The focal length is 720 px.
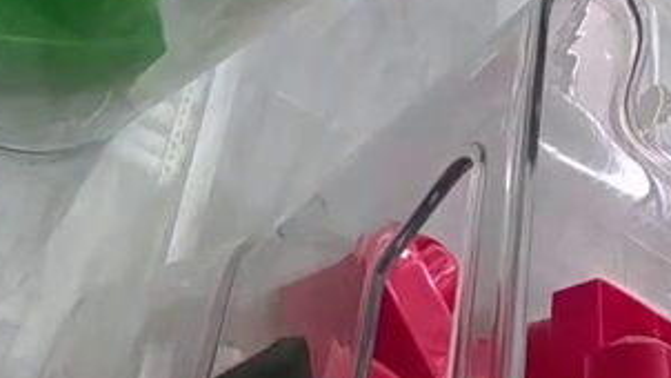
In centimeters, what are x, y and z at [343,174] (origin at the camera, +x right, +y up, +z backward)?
(0.3, 0.4, -21.9)

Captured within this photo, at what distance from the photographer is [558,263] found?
0.279m

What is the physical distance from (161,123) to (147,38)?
31 millimetres

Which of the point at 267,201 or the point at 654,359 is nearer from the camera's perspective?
the point at 654,359

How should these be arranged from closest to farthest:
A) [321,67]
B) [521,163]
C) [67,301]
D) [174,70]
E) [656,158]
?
[521,163]
[67,301]
[174,70]
[321,67]
[656,158]

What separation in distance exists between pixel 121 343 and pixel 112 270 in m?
0.017

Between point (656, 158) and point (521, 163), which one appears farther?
point (656, 158)

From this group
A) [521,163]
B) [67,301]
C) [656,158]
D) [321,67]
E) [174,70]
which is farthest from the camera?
[656,158]

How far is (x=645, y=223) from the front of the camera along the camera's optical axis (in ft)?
1.092

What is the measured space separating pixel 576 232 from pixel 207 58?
17.2 centimetres

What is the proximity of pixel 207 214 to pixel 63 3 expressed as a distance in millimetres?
62

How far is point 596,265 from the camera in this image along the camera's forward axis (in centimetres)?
29.5

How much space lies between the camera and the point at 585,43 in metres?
0.354

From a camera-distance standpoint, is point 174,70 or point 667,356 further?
point 174,70

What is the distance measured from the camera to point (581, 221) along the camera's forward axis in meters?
0.300

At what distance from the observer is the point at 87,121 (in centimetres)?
18.0

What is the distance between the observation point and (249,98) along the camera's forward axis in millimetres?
215

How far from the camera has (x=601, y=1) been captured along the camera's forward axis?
0.382 metres

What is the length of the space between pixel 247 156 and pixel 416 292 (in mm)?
65

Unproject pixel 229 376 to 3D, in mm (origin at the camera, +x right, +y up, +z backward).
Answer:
(-13, -24, -90)

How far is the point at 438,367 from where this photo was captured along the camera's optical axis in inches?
6.41

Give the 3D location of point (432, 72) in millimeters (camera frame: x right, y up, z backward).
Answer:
(37, 43, -272)

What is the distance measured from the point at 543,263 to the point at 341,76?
4.21 inches
